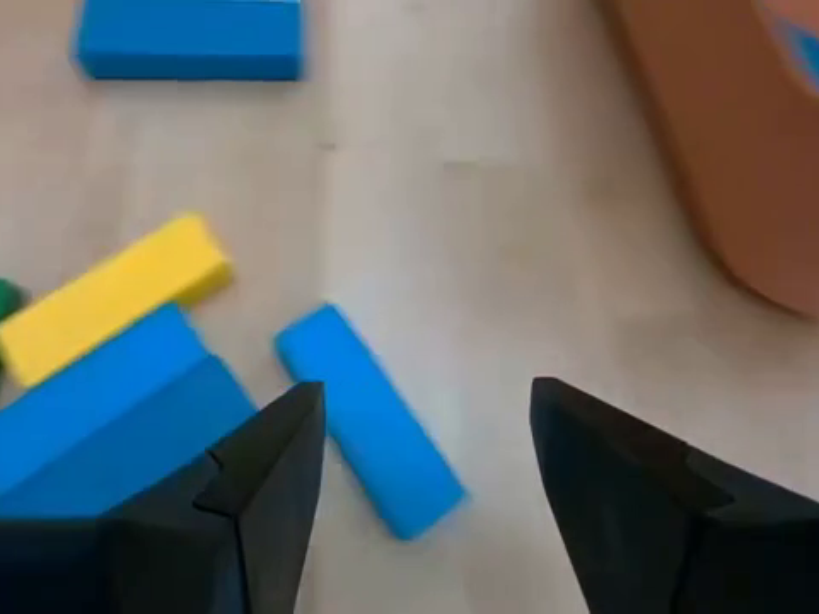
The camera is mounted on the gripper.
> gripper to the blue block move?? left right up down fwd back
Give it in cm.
left 1.2; down 3.7; forward 5.4
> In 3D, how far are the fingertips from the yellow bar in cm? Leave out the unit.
12.3
